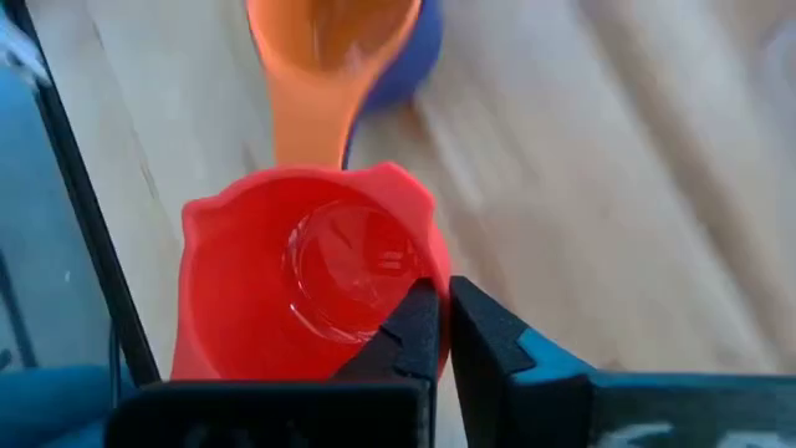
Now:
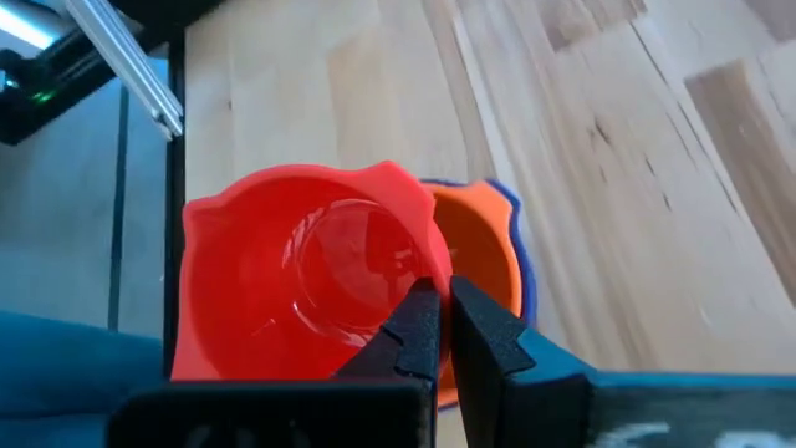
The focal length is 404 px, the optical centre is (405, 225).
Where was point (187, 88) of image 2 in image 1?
[34, 25]
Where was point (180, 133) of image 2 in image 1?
[46, 77]
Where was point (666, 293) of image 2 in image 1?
[539, 111]
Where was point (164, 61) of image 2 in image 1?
out of view
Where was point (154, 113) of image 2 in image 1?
[3, 58]
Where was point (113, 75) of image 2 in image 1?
out of view
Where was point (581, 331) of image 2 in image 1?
[482, 160]
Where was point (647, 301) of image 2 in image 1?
[527, 122]
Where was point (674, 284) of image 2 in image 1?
[544, 102]
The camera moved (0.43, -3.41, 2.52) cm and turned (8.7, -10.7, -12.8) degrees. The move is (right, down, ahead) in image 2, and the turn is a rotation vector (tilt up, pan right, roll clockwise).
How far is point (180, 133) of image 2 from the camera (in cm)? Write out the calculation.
Same point in image 1: (46, 77)
Lens distortion: small
Corrected for the turn = (46, 77) rotated by (-8.7, 10.7, 12.8) degrees = (203, 101)
Shift in y = 101 − 133 = -32 px
Pixels from centre = 101 − 225 = -124 px
Depth = (focal length × move down − pixels from centre × move ahead) ÷ shift = (404 × (-3.41) − (-124) × 2.52) ÷ (-32) = (-1377.64 − (-312.48)) ÷ (-32) = -1065.16 ÷ (-32) = 33.3 cm
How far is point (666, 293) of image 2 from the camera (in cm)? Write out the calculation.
Same point in image 1: (539, 111)
Lens distortion: small
Corrected for the turn = (539, 111) rotated by (-8.7, 10.7, 12.8) degrees = (641, 210)
Shift in y = 210 − 293 = -83 px
Pixels from centre = 210 − 225 = -15 px
Depth = (focal length × move down − pixels from centre × move ahead) ÷ shift = (404 × (-3.41) − (-15) × 2.52) ÷ (-83) = (-1377.64 − (-37.8)) ÷ (-83) = -1339.84 ÷ (-83) = 16.1 cm
